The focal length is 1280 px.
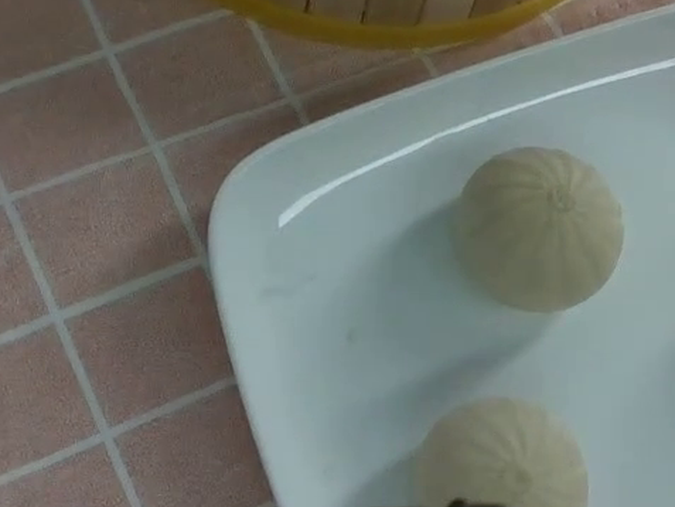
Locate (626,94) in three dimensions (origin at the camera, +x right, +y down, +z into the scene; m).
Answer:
(0.099, -0.055, 0.436)

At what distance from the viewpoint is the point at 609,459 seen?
1.312 ft

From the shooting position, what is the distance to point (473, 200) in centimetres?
39.3

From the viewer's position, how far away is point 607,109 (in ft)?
1.43

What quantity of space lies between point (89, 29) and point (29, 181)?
0.06 m

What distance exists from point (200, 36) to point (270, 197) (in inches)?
2.78

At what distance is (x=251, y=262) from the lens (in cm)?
39.7

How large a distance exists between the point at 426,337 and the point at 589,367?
0.177 ft

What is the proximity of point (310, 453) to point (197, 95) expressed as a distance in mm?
126

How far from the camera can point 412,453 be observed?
394 mm

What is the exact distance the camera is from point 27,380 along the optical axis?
39.3 centimetres

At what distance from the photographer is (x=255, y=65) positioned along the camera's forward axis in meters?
0.43

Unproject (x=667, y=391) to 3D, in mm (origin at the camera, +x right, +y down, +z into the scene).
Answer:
(107, 45, 409)

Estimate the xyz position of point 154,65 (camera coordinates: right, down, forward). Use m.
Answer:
(-0.061, -0.063, 0.430)

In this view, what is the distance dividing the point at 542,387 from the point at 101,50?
0.600 ft

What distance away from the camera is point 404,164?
41.9 centimetres

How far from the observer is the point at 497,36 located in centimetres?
44.6

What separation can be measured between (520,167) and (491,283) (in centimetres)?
3.7
